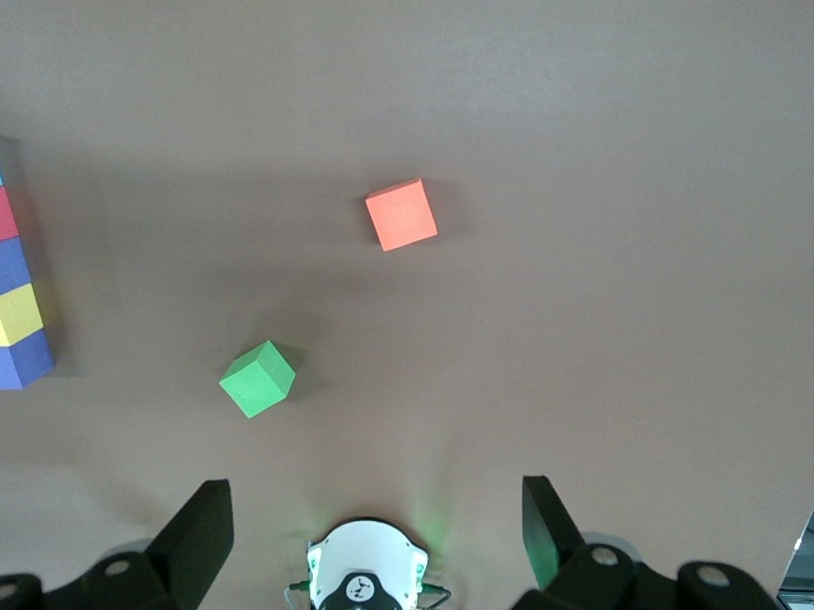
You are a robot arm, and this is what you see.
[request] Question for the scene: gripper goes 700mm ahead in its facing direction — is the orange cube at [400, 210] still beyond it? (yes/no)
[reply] No
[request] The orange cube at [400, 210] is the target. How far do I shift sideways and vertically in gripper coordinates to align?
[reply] Right: 4mm, up: 120mm
